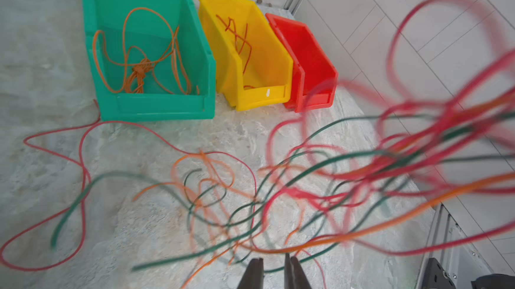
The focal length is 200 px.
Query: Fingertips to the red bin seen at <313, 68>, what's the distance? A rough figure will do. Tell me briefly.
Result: Roughly 0.42 m.
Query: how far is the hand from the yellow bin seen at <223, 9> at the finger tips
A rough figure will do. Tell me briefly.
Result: About 0.38 m from the yellow bin seen at <223, 9>.
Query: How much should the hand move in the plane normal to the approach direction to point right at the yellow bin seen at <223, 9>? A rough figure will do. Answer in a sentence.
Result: The alignment correction needed for the yellow bin seen at <223, 9> in the end effector's frame is 0.09 m left and 0.14 m up.
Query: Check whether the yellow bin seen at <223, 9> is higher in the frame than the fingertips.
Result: Yes.
